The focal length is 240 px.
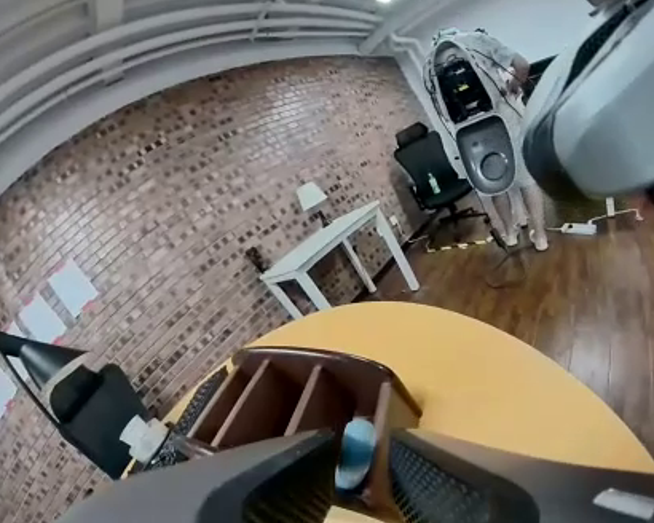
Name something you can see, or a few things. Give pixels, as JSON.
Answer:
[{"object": "utility knife", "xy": [358, 450]}]

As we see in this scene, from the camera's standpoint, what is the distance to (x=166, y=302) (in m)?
1.433

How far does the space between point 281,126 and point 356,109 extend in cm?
106.1

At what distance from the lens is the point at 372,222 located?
248.0 centimetres

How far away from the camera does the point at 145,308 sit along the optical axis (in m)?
1.360

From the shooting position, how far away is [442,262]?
199.8 cm

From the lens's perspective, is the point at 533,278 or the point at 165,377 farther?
the point at 165,377

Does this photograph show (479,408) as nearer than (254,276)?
Yes

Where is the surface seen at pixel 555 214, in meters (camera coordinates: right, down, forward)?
(1.869, -0.503, 1.523)

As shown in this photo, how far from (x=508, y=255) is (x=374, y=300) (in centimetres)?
116.7

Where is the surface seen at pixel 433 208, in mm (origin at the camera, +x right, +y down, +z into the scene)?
(1014, -554, 2238)

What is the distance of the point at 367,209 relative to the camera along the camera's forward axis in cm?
164.5

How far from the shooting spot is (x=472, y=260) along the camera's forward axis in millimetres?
1733

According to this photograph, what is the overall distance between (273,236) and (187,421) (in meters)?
1.584

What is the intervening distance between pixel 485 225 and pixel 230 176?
2.306 metres

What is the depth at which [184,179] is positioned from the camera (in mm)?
1612

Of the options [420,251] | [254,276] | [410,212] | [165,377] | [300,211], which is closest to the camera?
[165,377]

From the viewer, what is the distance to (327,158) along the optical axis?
7.561 feet
